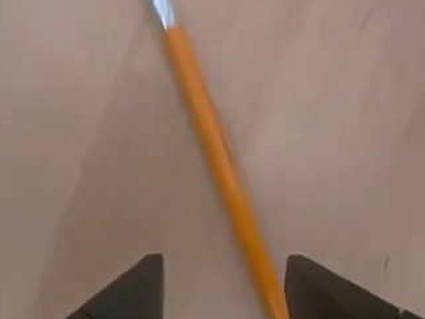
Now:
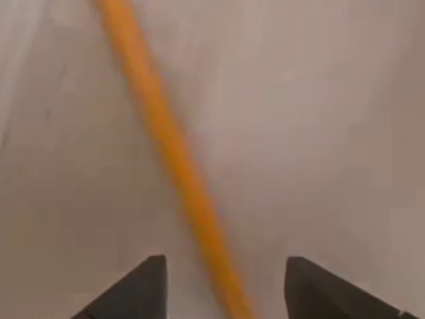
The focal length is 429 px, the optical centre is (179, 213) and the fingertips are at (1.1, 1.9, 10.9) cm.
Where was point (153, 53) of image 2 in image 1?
[213, 101]
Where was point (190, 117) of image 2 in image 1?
[241, 150]
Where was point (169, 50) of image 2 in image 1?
[226, 96]
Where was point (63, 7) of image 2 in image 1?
[141, 58]
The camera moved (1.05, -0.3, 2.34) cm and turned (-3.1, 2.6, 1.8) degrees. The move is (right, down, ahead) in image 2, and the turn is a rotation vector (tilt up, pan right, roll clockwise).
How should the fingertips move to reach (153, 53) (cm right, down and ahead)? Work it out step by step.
Same point in image 1: (213, 101)
Lens distortion: small
Without the rotation = (213, 101) rotated by (3.1, -2.6, -1.8) degrees = (190, 75)
Parallax in x = 190 - 153 = 37 px
Pixels from centre = 190 - 179 = 11 px
Depth = (focal length · move right - pixels from centre · move ahead) / parallax = (429 · 1.05 - 11 · 2.34) / 37 = (450.45 - 25.74) / 37 = 424.71 / 37 = 11.5 cm
Right of the camera = (x - centre x) · depth / focal length = (153 - 179) · 11.5 / 429 = -0.7 cm
Down from the camera = (y - centre y) · depth / focal length = (53 - 213) · 11.5 / 429 = -4.3 cm
Offset = (right, down, depth) - fingertips = (-0.7, -4.3, 11.5) - (1.1, 1.9, 10.9) = (-1.8, -6.2, 0.6) cm
Would closing now pinch that exact spot? no
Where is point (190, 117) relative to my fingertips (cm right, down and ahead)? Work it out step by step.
Same point in image 1: (241, 150)
Lens distortion: small
Without the rotation = (241, 150) rotated by (3.1, -2.6, -1.8) degrees = (219, 125)
Parallax in x = 219 - 190 = 29 px
Pixels from centre = 219 - 179 = 40 px
Depth = (focal length · move right - pixels from centre · move ahead) / parallax = (429 · 1.05 - 40 · 2.34) / 29 = (450.45 - 93.6) / 29 = 356.85 / 29 = 12.3 cm
Right of the camera = (x - centre x) · depth / focal length = (190 - 179) · 12.3 / 429 = 0.3 cm
Down from the camera = (y - centre y) · depth / focal length = (117 - 213) · 12.3 / 429 = -2.8 cm
Offset = (right, down, depth) - fingertips = (0.3, -2.8, 12.3) - (1.1, 1.9, 10.9) = (-0.8, -4.7, 1.4) cm
Would closing now pinch that exact spot? no
